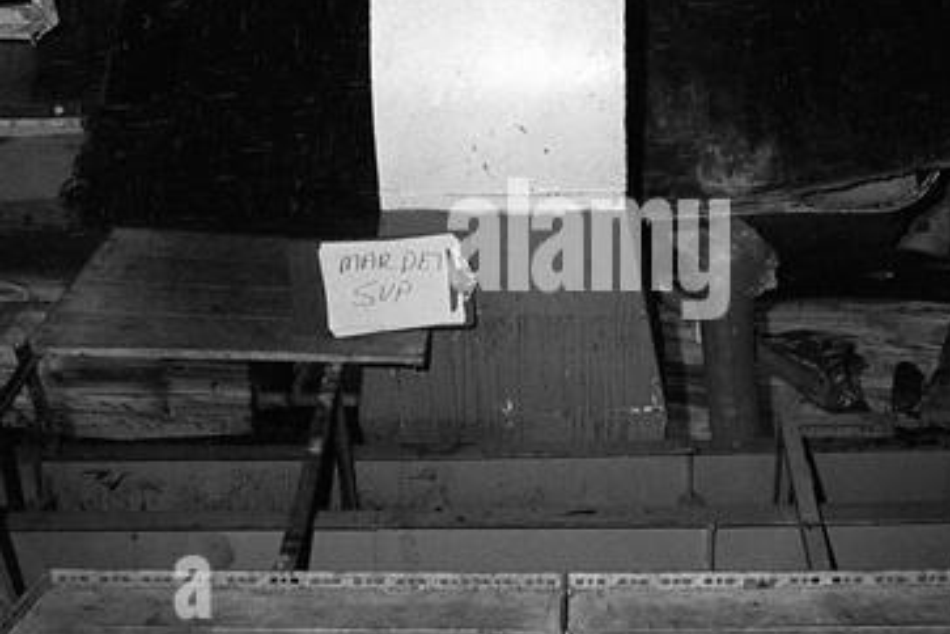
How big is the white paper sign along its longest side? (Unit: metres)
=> 0.27
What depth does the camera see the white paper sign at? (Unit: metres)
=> 2.61
